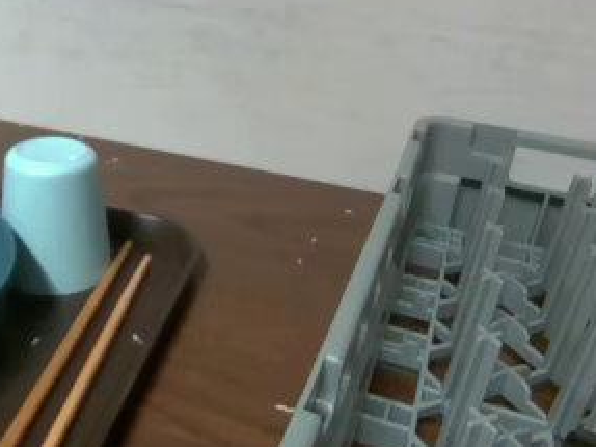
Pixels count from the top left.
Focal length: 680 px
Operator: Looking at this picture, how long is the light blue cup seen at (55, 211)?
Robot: 100 mm.
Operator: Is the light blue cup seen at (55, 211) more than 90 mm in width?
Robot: Nope.
